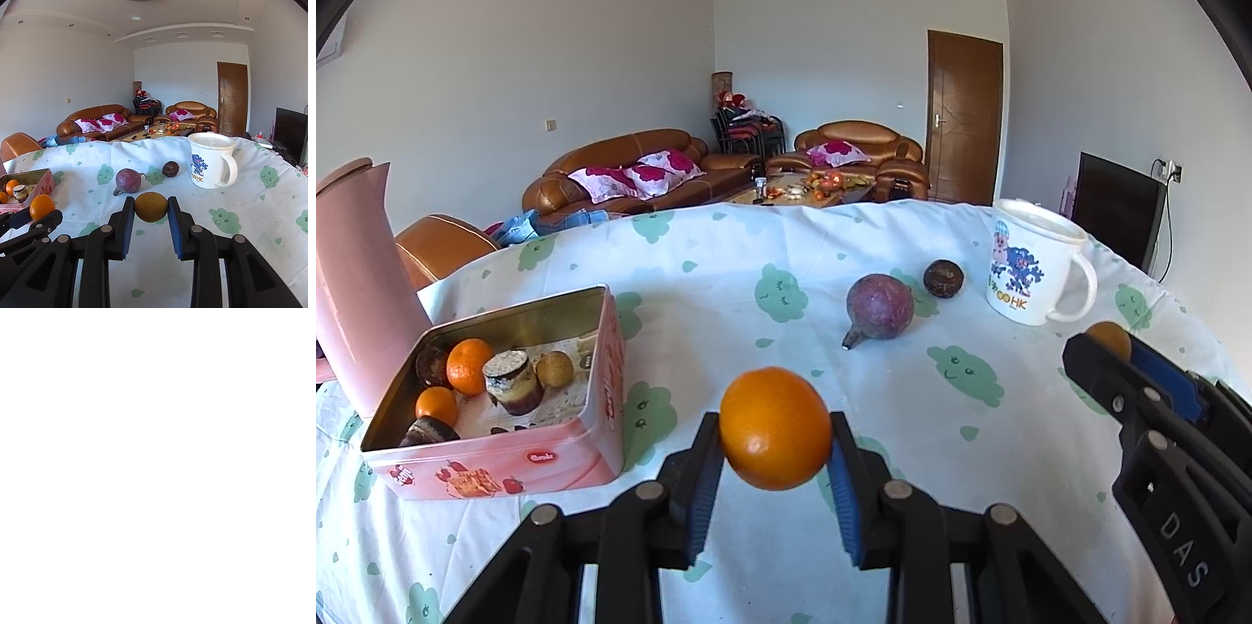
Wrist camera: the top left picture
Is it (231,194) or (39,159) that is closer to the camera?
(231,194)

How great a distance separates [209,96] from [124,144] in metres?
4.053

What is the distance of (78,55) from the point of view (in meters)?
2.382

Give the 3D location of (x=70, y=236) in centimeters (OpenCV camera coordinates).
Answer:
(-12.6, 12.4, 16.9)

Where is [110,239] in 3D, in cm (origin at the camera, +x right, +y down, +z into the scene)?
(-2.4, 4.7, 6.8)

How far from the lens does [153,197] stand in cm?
11.0

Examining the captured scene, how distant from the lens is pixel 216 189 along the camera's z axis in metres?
0.277

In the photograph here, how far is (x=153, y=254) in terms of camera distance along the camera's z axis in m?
0.153

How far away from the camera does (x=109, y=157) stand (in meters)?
0.369

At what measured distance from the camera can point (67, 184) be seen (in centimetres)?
30.5

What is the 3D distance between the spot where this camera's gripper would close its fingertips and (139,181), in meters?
0.145

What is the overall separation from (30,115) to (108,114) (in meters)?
1.673

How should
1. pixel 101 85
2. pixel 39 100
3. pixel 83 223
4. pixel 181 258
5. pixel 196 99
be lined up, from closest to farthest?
pixel 181 258 → pixel 83 223 → pixel 39 100 → pixel 101 85 → pixel 196 99

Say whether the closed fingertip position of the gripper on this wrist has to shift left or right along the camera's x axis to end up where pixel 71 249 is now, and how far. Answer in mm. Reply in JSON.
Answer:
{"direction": "left", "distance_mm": 42}

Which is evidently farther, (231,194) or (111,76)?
(111,76)

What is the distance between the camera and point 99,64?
9.809 feet

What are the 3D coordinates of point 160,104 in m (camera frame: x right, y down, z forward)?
(0.216, -1.499, 4.251)

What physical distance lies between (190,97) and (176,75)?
0.805 meters

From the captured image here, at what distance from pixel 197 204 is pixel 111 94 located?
391.2cm

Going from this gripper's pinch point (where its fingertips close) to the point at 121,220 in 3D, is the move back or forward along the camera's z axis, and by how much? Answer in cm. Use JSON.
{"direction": "back", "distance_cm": 4.3}

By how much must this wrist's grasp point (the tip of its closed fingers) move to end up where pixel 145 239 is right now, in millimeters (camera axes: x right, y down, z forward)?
(-8, 73, 51)

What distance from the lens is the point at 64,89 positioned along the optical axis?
7.598 ft

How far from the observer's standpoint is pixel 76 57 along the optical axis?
7.694 feet

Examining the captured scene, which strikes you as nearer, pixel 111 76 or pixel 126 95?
pixel 111 76

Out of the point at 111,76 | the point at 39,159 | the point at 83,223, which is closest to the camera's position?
the point at 83,223

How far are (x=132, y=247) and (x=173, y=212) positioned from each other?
11.6 centimetres

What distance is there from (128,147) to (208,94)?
4.066 m
